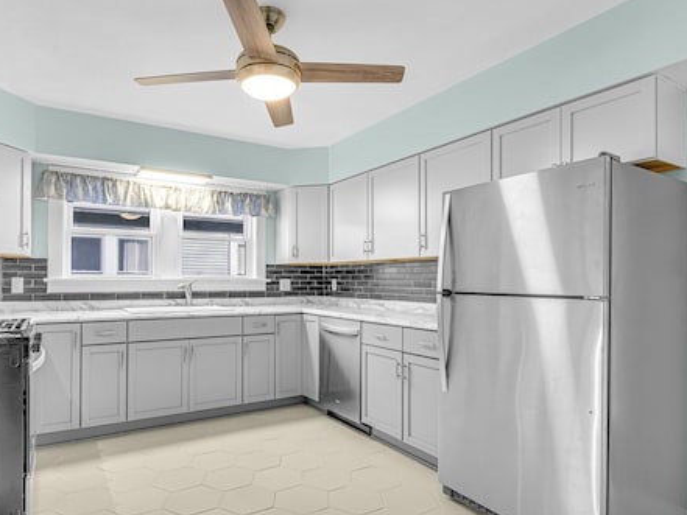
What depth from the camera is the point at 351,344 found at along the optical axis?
11.8ft

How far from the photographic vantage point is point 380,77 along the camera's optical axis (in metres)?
2.27

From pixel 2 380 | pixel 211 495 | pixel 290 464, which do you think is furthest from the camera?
pixel 290 464

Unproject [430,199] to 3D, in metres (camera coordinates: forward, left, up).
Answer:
(3.48, -0.62, 0.41)

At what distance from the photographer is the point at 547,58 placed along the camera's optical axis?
2635mm

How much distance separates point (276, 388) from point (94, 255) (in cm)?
196

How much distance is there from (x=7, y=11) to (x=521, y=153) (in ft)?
9.08

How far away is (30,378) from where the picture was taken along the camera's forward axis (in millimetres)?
2126

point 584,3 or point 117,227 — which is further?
point 117,227

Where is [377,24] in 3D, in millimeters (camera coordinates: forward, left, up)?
(2449, -166, 1178)

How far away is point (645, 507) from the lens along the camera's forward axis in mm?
2020

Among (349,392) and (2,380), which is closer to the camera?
(2,380)

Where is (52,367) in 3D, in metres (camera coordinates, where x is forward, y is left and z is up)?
(3.07, 2.00, -0.76)

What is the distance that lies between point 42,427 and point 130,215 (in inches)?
74.8

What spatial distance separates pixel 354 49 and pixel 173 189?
7.50ft

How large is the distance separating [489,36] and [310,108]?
4.64 feet

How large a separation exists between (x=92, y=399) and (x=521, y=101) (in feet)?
11.1

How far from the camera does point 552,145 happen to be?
8.68ft

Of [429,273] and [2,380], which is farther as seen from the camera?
[429,273]

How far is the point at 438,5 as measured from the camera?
7.56 feet

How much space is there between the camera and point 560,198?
203cm

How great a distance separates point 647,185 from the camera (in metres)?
2.10

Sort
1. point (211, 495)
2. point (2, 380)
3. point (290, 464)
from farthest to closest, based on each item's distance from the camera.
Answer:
point (290, 464) > point (211, 495) > point (2, 380)
